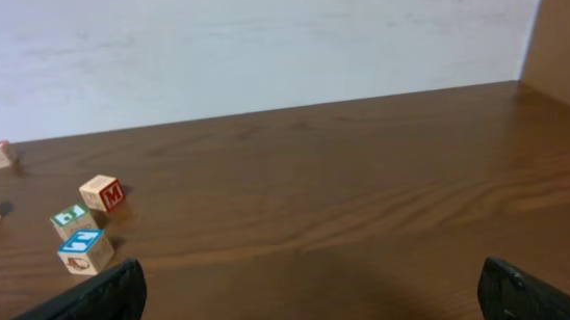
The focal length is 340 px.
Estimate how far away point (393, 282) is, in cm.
29.3
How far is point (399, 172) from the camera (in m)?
0.431
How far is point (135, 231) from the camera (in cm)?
37.0
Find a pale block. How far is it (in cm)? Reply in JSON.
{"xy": [85, 252], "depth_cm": 30.5}
